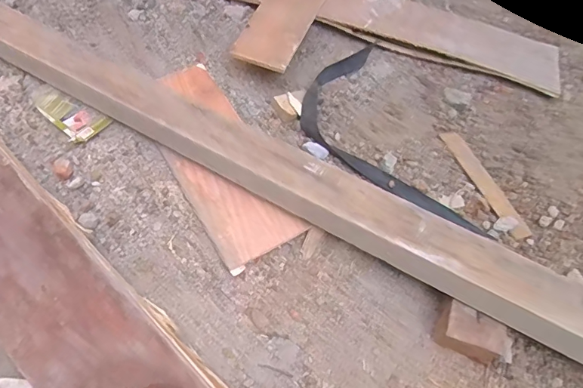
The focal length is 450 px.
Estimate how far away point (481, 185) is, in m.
0.559
